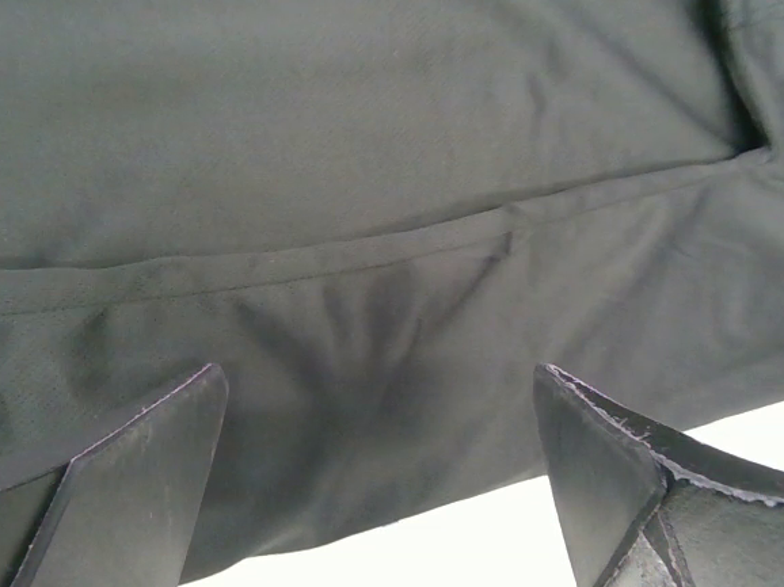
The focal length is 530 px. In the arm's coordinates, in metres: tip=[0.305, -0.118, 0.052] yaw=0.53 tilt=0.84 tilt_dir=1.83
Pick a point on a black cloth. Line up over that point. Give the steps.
Black cloth: pixel (377, 186)
Going straight down, the gripper lands at: (349, 355)
Error right in the image ≈ 0.009 m
Error up in the image ≈ 0.059 m
Image right, in the arm's axes = (cos(yaw), sin(yaw)) = (cos(0.53), sin(0.53)) = (0.863, 0.506)
Image up, in the arm's axes = (-sin(yaw), cos(yaw)) = (-0.506, 0.863)
Move = error right × image right + error up × image up = 0.009 × (0.863, 0.506) + 0.059 × (-0.506, 0.863) = (-0.022, 0.055) m
Target = tip + move = (0.305, -0.118) + (-0.022, 0.055) = (0.283, -0.063) m
Distance to move = √((-0.022)² + 0.055²) = 0.059 m
Lined up already (within 0.02 m)? 0.059 ≥ 0.02, so no
